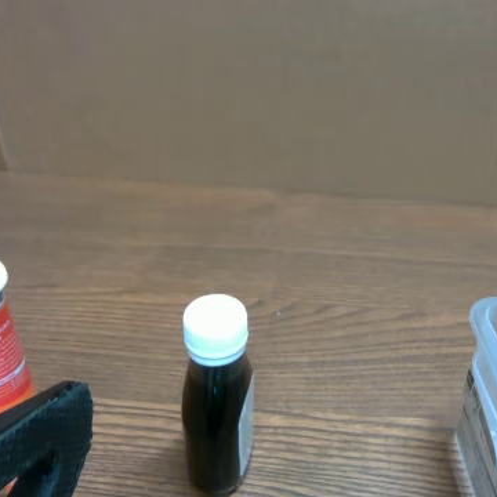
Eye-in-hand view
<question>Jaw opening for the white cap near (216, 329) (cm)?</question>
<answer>2.8</answer>
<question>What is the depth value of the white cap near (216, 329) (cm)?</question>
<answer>19.8</answer>
